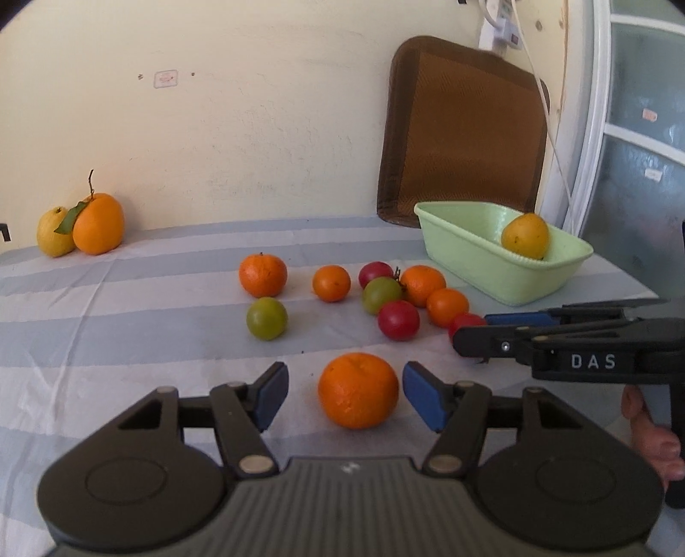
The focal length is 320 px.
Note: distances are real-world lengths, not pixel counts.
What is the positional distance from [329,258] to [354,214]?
0.651ft

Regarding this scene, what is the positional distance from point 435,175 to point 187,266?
40.4 centimetres

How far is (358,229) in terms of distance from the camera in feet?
1.41

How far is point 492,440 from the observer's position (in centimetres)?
14.7

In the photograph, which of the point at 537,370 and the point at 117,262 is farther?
the point at 117,262

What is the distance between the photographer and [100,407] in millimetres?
137

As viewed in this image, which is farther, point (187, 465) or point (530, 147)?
point (530, 147)

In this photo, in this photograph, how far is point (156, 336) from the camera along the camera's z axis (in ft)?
0.65

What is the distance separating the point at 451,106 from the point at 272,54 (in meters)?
0.29

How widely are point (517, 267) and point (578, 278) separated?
199 mm

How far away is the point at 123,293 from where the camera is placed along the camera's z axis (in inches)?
9.44

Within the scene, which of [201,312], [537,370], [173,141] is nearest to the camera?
[537,370]

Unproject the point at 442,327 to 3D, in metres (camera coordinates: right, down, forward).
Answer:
(0.070, 0.025, 0.235)

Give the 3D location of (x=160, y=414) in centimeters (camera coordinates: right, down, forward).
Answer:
(-5.7, 3.6, 7.9)

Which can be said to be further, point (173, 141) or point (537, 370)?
point (173, 141)

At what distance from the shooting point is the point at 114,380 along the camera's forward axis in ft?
0.52

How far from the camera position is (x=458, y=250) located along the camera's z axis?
0.961 ft

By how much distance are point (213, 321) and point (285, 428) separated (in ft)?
0.35

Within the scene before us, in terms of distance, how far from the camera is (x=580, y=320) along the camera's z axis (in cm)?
17.1

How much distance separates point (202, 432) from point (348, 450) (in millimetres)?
75

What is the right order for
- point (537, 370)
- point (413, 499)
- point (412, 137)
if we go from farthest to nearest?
point (412, 137) > point (537, 370) > point (413, 499)

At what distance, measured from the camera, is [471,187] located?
1.733 ft

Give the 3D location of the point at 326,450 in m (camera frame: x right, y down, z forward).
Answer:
(-0.012, 0.076, 0.143)
